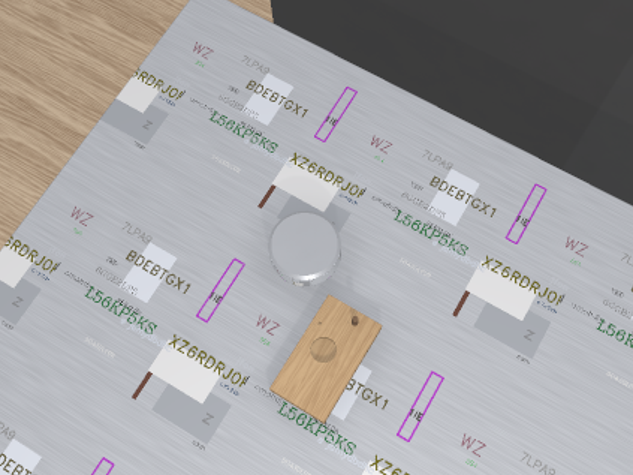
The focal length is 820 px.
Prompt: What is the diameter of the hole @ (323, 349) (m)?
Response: 0.030 m

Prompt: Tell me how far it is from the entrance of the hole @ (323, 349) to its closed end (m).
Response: 0.007 m

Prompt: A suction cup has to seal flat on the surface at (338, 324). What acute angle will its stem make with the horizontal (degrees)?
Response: 90 degrees

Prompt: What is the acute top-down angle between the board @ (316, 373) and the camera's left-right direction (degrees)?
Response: 58 degrees

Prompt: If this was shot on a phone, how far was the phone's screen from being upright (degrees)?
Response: 70 degrees

